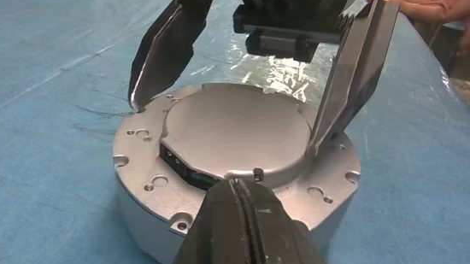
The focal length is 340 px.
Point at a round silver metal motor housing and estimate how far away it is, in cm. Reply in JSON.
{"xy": [214, 132], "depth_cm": 13.0}
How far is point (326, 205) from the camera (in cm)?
11.3
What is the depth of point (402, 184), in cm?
17.9
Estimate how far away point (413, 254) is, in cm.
14.2
